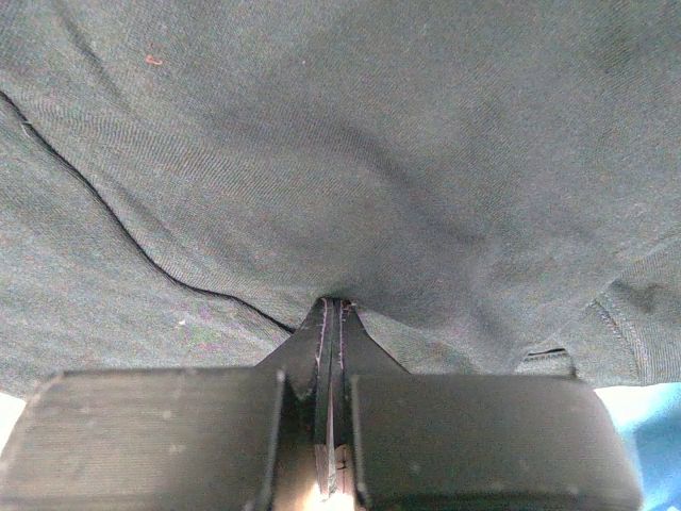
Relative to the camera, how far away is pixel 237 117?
0.322 ft

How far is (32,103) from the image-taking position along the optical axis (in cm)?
9.3

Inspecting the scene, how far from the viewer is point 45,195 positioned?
0.360 feet

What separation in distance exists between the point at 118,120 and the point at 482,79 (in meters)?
0.086

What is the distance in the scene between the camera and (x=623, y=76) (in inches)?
4.01

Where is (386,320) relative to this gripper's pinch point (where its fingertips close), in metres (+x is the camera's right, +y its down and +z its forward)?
(0.019, 0.006, 0.004)

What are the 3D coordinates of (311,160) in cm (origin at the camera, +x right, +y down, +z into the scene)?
(-0.8, -2.5, 10.8)

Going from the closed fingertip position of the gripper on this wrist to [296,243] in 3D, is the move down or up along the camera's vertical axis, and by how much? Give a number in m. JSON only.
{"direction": "up", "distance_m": 0.021}

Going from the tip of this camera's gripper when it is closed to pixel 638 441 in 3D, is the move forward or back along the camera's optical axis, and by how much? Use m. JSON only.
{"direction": "forward", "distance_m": 0.045}

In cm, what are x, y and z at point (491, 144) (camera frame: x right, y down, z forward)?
(3.9, -2.9, 11.0)

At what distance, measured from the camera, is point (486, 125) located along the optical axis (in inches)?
4.18

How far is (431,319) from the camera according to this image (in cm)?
15.0

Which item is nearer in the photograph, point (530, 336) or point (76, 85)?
point (76, 85)

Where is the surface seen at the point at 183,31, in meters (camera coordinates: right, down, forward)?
(-0.033, -0.047, 0.087)

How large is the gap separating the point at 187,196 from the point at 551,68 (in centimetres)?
9.8

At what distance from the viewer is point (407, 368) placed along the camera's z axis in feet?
0.558

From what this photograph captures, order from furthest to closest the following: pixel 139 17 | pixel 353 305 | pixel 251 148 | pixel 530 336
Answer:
pixel 530 336, pixel 353 305, pixel 251 148, pixel 139 17

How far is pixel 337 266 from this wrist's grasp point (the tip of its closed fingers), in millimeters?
22

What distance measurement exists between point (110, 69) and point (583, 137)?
118mm

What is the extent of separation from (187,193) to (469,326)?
0.106 metres

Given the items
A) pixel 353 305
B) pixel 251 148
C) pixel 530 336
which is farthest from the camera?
pixel 530 336

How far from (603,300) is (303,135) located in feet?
0.419

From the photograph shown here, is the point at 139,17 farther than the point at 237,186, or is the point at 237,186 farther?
the point at 237,186

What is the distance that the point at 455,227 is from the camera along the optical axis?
0.128 meters

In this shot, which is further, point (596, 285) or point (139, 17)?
point (596, 285)

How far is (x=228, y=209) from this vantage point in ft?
0.384

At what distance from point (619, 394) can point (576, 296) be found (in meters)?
0.098
